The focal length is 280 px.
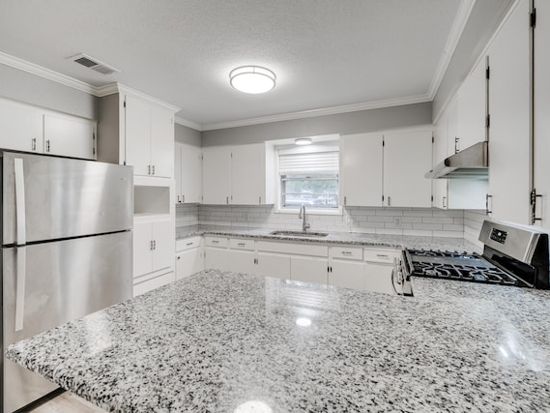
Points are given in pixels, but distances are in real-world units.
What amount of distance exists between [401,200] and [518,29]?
2.22 m

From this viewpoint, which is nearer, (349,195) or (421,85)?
(421,85)

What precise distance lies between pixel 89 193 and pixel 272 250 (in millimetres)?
1985

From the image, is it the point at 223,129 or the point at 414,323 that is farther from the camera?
the point at 223,129

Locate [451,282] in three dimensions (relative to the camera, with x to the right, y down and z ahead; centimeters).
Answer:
(97, 42, 152)

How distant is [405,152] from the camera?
3129mm

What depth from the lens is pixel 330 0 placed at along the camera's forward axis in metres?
1.59

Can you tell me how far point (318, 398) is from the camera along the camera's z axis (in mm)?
598

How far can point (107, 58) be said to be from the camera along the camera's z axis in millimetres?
2243

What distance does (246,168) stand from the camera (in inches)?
157

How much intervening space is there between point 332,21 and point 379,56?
63 centimetres

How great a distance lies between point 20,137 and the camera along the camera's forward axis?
7.64ft

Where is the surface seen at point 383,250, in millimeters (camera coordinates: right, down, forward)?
(1127, 464, 2882)

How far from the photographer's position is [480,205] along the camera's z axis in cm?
205

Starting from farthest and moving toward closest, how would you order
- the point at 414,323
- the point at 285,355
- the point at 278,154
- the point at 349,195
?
the point at 278,154 → the point at 349,195 → the point at 414,323 → the point at 285,355

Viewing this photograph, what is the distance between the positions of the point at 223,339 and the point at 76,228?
73.7 inches

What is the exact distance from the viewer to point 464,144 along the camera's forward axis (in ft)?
5.85

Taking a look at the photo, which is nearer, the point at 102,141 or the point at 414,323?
the point at 414,323

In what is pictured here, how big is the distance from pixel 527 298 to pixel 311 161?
119 inches

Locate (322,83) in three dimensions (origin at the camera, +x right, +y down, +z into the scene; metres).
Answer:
(0.47, -1.21, 2.73)

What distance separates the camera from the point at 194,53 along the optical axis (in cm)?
217

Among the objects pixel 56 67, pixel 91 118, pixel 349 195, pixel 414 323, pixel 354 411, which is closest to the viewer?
pixel 354 411

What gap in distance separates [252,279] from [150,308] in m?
0.53
